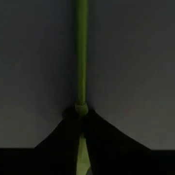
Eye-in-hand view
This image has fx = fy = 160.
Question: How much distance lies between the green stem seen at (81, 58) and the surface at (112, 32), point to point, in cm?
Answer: The actual distance between the green stem seen at (81, 58) and the surface at (112, 32) is close to 1.8 cm.

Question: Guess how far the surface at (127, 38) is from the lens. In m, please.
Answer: The surface at (127, 38) sits 0.075 m from the camera.

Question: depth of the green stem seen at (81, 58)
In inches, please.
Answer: Along the camera's viewing axis, the green stem seen at (81, 58) is 3.0 in out.

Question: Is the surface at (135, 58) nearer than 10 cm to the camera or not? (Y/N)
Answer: Y.

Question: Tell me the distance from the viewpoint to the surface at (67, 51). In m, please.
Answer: From the lens, the surface at (67, 51) is about 0.074 m away.

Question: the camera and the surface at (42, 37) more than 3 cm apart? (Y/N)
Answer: Y.

